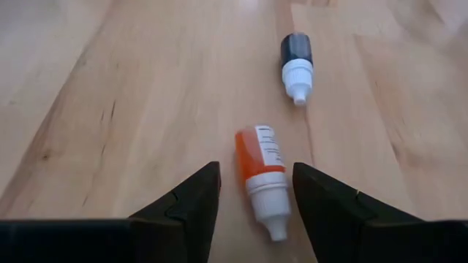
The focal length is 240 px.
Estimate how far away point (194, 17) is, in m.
0.172
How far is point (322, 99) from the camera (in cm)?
14.5
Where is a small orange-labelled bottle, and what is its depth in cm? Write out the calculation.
Location: (257, 149)
Endpoints: (254, 126), (276, 240)
Size in pixels = √((276 − 254)² + (240 − 126)²) = 116 px
Real size ≈ 4.8 cm
Depth = focal length × real size / size in pixels = 240 × 4.8 / 116 = 9.9 cm
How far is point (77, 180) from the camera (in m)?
0.104
